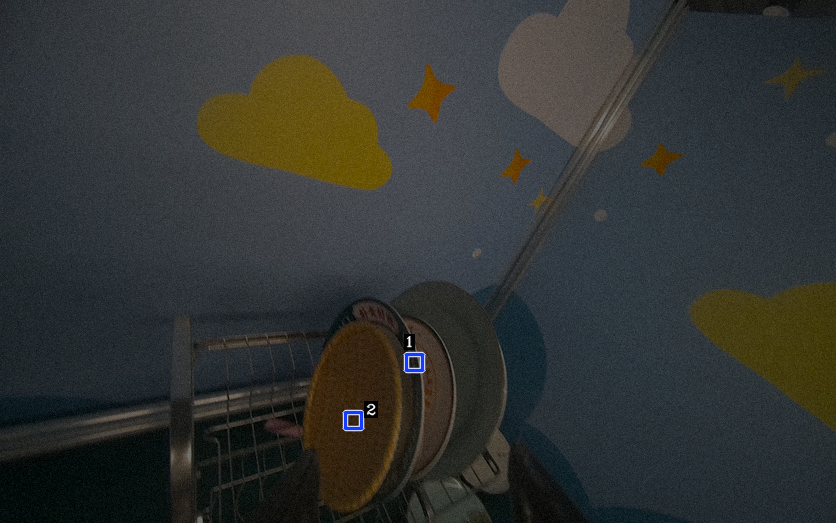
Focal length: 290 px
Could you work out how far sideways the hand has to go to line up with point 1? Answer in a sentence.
Centering the tool tip on point 1 calls for a sideways translation of 5 mm right.

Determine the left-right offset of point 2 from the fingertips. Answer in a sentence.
I need to move sideways to line up with point 2, and the move is 58 mm left.

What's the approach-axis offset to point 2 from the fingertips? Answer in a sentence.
For the fingertips to be even with point 2, the arm must advance 152 mm.

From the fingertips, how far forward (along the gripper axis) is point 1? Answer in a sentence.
Moving straight along its axis, the tool tip reaches the level of point 1 after 161 mm.

